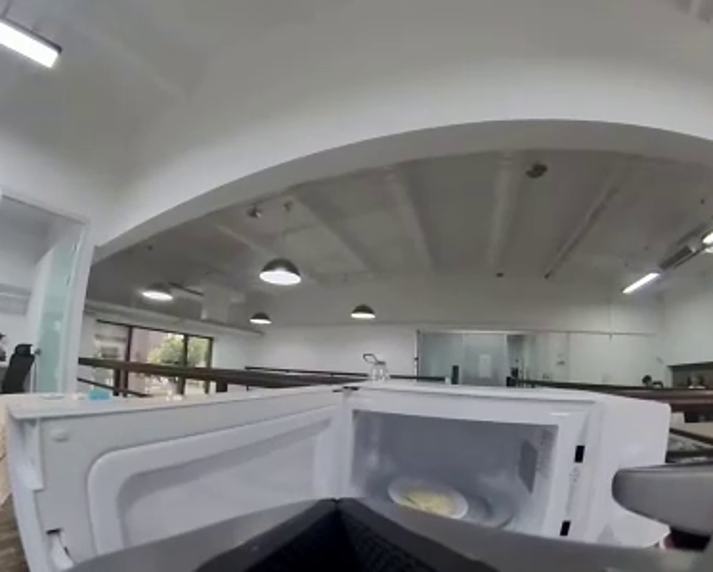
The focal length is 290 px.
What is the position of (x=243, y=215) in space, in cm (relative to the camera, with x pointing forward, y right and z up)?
(328.7, -128.5, 86.6)

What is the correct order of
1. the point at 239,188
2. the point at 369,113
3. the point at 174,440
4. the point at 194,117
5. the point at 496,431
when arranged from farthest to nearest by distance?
the point at 194,117, the point at 239,188, the point at 369,113, the point at 496,431, the point at 174,440

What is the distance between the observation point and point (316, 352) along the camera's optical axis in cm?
444.5

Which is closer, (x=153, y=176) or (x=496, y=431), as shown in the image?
(x=496, y=431)

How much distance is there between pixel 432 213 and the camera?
3450mm

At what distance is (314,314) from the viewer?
461.0 cm

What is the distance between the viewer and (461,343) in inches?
175.90

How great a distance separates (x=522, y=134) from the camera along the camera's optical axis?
4.058 feet

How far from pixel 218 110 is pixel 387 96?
1.357m

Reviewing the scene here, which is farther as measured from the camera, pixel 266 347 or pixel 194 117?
pixel 266 347

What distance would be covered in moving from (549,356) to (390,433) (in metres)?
4.510

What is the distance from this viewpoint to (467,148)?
1380 millimetres

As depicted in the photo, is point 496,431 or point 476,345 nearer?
point 496,431

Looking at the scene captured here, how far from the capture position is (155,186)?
2.107 meters

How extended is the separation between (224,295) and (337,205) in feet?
7.440

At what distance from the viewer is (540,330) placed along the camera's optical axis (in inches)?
159.96

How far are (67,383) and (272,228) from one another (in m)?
2.849

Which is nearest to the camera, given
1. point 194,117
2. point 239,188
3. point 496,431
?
point 496,431

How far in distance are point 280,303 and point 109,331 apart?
266.1cm

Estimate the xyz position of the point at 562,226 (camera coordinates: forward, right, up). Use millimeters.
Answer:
(3221, 2446, 807)

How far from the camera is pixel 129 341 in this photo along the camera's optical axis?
3433 millimetres

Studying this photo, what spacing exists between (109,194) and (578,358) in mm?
6305

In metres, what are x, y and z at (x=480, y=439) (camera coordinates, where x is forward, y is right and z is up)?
(0.524, 0.267, -0.302)
